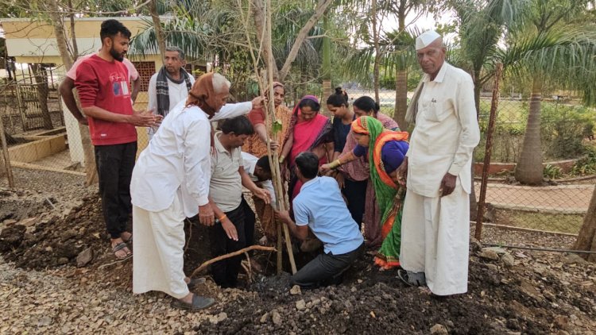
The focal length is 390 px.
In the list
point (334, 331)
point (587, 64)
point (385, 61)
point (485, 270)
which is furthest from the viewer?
point (385, 61)

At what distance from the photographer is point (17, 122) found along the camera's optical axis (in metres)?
11.7

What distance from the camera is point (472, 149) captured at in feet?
7.93

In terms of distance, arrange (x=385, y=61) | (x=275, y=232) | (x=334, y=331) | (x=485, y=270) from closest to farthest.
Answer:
1. (x=334, y=331)
2. (x=485, y=270)
3. (x=275, y=232)
4. (x=385, y=61)

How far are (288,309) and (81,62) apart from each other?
2.36 metres

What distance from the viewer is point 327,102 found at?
12.1 feet

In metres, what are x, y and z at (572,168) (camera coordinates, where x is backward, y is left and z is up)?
(-8.58, -6.00, -0.03)

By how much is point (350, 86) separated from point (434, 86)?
23.8 feet

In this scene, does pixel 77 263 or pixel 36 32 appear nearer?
pixel 77 263

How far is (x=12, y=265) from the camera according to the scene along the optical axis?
3.29 meters

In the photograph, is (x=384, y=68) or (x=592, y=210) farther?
(x=384, y=68)

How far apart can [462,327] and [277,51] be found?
945 cm

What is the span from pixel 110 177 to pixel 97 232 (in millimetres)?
817

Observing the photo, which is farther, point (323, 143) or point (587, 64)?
point (587, 64)

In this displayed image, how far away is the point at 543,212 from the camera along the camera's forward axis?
599cm

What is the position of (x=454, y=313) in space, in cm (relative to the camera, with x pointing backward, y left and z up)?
(-246, -98, -92)

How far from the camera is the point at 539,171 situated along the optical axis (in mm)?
7625

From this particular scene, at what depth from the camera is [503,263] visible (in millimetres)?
3256

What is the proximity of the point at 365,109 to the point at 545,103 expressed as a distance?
9978 millimetres

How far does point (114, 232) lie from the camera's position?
326 cm

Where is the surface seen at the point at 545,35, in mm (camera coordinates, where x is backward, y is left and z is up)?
(-5199, -3277, 1752)

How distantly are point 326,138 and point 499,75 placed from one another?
5.56ft

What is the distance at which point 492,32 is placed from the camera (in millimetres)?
5133
